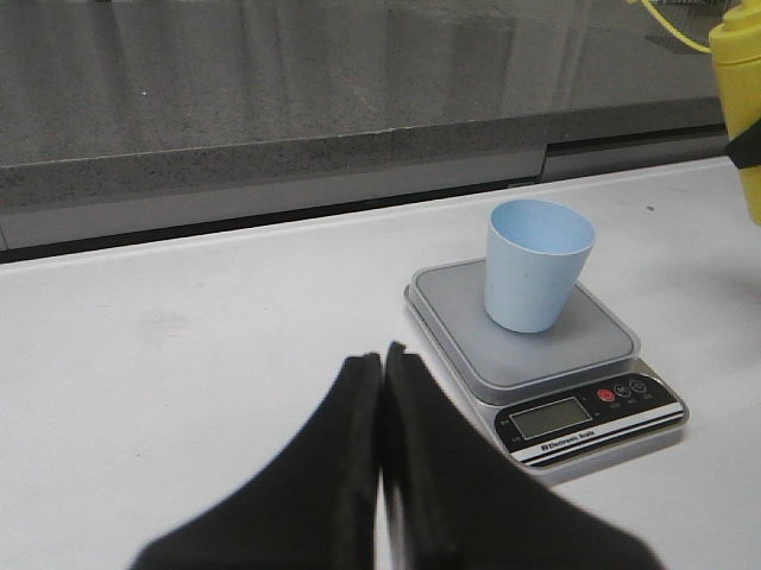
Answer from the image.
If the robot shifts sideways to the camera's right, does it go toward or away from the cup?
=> toward
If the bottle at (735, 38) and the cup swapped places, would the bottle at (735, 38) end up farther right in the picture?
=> no
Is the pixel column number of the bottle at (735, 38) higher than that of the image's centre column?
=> yes
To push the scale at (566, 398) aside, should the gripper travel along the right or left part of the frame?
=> right
